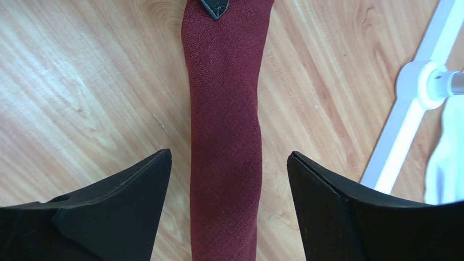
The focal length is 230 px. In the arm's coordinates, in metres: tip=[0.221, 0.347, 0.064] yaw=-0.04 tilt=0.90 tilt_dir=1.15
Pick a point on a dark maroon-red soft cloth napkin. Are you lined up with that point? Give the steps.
Dark maroon-red soft cloth napkin: at (223, 42)
Where the gripper would land if it went straight down: (219, 153)
Offset right in the picture: about 0.008 m
Offset up in the picture: about 0.078 m
Picture right, in the arm's axes = (cos(yaw), sin(yaw)) = (cos(-0.04), sin(-0.04)) = (0.999, -0.040)
Picture up, in the arm's axes = (-sin(yaw), cos(yaw)) = (0.040, 0.999)
Move = offset right * picture right + offset up * picture up = 0.008 * (0.999, -0.040) + 0.078 * (0.040, 0.999) = (0.011, 0.078) m
Target = tip + move = (0.221, 0.347) + (0.011, 0.078) = (0.232, 0.425) m
Length of the move = sqrt(0.011^2 + 0.078^2) = 0.079 m
Lined up (within 0.02 m)? 0.079 >= 0.02, so no
